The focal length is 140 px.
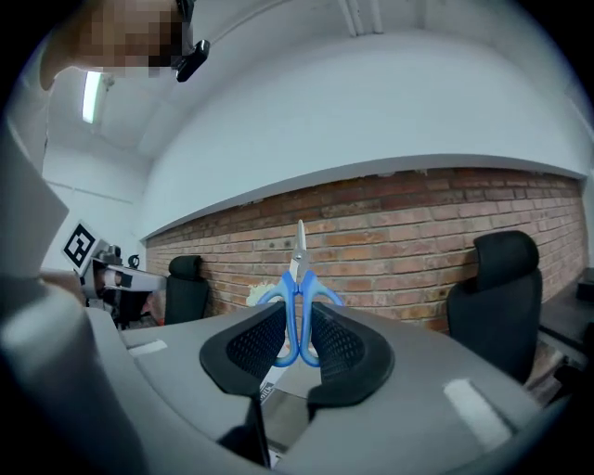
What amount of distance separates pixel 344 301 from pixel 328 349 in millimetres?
485

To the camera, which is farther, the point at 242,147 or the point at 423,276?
the point at 242,147

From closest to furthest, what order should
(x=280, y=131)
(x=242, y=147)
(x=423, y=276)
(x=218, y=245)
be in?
(x=423, y=276)
(x=280, y=131)
(x=242, y=147)
(x=218, y=245)

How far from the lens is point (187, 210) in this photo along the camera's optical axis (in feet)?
2.589

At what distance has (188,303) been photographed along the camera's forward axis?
2.454ft

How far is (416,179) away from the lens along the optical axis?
43.2 centimetres

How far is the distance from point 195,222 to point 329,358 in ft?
4.173

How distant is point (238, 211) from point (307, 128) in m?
0.567

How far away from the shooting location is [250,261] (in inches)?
27.72

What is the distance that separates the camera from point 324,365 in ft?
0.255

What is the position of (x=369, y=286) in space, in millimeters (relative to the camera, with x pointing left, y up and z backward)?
(-266, -183, -469)

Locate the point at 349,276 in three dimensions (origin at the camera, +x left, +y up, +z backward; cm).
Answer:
(-19.6, -15.3, -50.3)

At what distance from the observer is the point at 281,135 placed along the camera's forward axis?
0.527 m

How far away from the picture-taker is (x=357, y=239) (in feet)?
1.661

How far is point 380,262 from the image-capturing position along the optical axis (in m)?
0.464

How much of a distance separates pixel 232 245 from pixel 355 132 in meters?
0.805

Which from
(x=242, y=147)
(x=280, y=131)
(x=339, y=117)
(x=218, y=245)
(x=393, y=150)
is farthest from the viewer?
(x=218, y=245)

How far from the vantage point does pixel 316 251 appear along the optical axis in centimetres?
56.8

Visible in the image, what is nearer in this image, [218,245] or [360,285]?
[360,285]

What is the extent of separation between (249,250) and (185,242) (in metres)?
0.820

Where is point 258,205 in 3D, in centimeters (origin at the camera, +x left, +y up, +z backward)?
(20.6, 16.4, -71.5)

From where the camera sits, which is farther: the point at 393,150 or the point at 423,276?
the point at 423,276

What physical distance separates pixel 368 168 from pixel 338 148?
0.400ft
